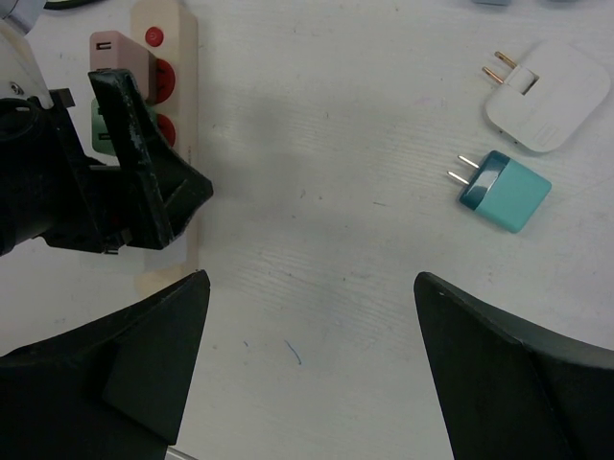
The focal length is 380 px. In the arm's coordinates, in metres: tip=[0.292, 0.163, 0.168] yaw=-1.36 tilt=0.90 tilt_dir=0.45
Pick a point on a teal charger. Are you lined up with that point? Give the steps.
Teal charger: at (506, 192)
Going straight down, the gripper lands at: (369, 257)
Gap right in the picture ≈ 0.093 m
Gap up in the picture ≈ 0.047 m
Picture right, in the arm's axes = (cos(yaw), sin(yaw)) = (cos(-1.36), sin(-1.36)) = (0.209, -0.978)
Picture up, in the arm's axes = (-sin(yaw), cos(yaw)) = (0.978, 0.209)
Move = gap right * picture right + gap up * picture up = 0.093 * (0.209, -0.978) + 0.047 * (0.978, 0.209) = (0.065, -0.081) m
Target = tip + move = (0.292, 0.163) + (0.065, -0.081) = (0.357, 0.082) m
Distance to move = sqrt(0.065^2 + (-0.081)^2) = 0.104 m
Lined up (within 0.02 m)? 0.104 >= 0.02, so no
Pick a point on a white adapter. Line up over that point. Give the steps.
White adapter: at (546, 96)
Going straight down, the gripper lands at: (369, 257)
Gap right in the picture ≈ 0.119 m
Gap up in the picture ≈ 0.110 m
Picture right, in the arm's axes = (cos(yaw), sin(yaw)) = (cos(-1.36), sin(-1.36)) = (0.209, -0.978)
Picture up, in the arm's axes = (-sin(yaw), cos(yaw)) = (0.978, 0.209)
Move = gap right * picture right + gap up * picture up = 0.119 * (0.209, -0.978) + 0.110 * (0.978, 0.209) = (0.132, -0.093) m
Target = tip + move = (0.292, 0.163) + (0.132, -0.093) = (0.424, 0.070) m
Distance to move = sqrt(0.132^2 + (-0.093)^2) = 0.161 m
Lined up already (within 0.02 m)? 0.161 >= 0.02, so no
